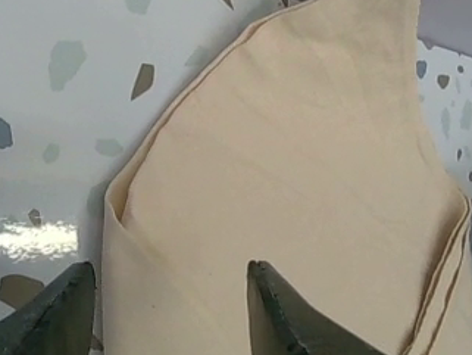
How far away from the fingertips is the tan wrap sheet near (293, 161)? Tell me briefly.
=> The gap is 15.1 centimeters.
